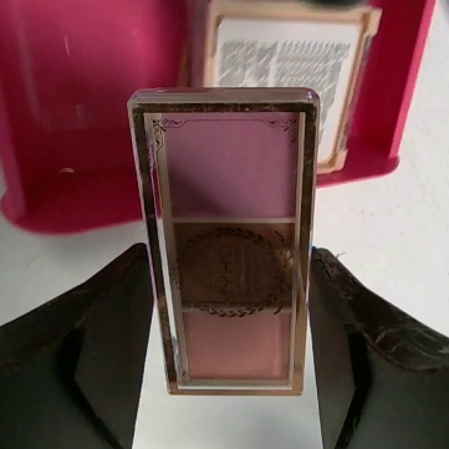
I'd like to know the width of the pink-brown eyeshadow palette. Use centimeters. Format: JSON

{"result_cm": 4.6}

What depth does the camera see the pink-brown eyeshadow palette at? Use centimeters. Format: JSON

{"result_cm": 12.5}

